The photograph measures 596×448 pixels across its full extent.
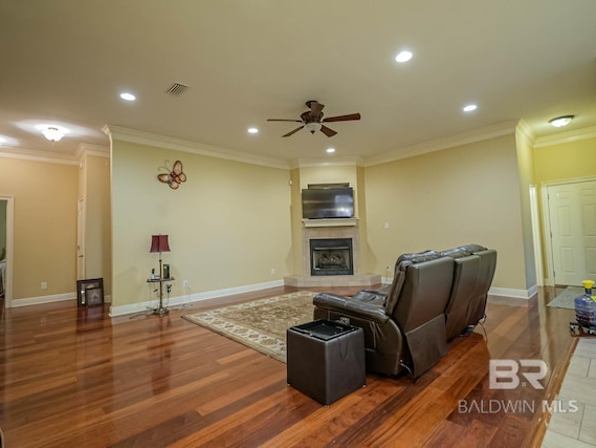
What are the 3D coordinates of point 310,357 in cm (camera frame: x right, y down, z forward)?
(9, 94, 214)

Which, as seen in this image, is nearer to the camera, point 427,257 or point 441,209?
point 427,257

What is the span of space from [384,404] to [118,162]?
491 cm

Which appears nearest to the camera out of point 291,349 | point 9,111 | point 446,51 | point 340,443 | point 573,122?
point 340,443

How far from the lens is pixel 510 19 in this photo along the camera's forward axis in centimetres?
266

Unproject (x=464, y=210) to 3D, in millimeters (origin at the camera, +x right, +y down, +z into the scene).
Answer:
(3098, -253, 5758)

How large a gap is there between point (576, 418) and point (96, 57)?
15.6 ft

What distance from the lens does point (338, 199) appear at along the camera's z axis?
6954 mm

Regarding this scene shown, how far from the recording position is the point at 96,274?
562cm

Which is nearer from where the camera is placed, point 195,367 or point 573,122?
point 195,367

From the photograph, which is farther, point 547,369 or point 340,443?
point 547,369

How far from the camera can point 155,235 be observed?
4941 mm

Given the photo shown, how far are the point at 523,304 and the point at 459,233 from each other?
1570mm

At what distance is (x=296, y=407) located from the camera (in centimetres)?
206

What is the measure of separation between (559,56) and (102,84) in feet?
16.4

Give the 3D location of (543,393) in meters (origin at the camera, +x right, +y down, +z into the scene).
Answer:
(1.74, 1.21, 2.22)

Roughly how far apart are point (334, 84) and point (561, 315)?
13.7ft

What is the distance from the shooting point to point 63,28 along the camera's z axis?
2.49 m

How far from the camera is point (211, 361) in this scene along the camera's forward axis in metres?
2.85

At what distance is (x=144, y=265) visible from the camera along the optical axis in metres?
4.95

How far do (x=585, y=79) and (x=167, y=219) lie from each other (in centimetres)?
622

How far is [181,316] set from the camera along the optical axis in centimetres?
447

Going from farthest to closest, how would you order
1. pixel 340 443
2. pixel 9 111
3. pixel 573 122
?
pixel 573 122 → pixel 9 111 → pixel 340 443
